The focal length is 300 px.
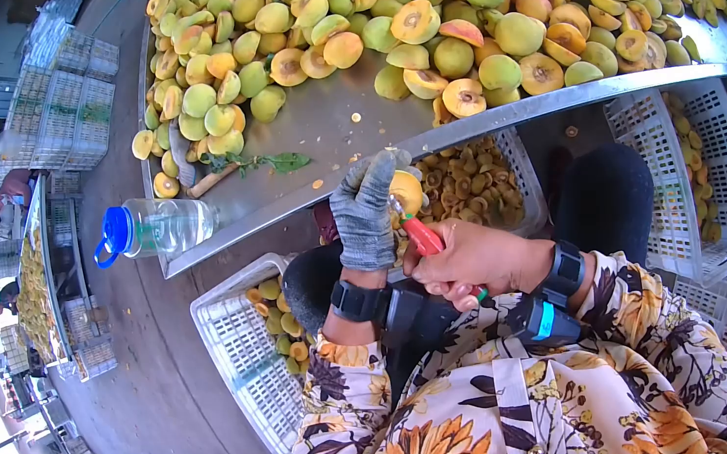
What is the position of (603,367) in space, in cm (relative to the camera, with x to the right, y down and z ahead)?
(17.6, 10.2, 15.2)

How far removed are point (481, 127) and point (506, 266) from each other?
0.604ft

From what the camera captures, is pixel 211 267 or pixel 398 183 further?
pixel 211 267

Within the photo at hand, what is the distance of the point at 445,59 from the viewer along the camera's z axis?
1.136 ft

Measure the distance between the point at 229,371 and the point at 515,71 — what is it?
2.970 feet

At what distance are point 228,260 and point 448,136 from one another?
2.968ft

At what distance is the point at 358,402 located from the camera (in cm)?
29.2

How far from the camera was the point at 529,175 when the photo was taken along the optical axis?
0.447 m

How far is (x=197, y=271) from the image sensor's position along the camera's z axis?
1.040 m

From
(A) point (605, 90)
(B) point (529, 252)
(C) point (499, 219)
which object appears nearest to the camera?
(B) point (529, 252)

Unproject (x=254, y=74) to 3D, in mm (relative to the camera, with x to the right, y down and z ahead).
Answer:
(-178, -246, 420)

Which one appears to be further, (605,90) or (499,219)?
(499,219)

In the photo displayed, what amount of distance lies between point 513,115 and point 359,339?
31.3 centimetres

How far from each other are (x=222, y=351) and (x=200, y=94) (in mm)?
645

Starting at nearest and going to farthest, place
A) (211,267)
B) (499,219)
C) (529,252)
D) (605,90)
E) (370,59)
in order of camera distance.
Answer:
(529,252), (605,90), (370,59), (499,219), (211,267)

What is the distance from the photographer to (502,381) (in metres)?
0.194

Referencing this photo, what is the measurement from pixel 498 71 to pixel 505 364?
1.106 feet

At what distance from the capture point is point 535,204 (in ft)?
1.470

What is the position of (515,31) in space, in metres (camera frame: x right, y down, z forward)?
(0.187, -0.262, 0.296)

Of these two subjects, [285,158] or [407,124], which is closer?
[407,124]

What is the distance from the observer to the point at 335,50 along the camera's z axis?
37.4cm

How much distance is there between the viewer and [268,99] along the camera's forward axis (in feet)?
1.455

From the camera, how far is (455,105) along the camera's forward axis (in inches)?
13.81
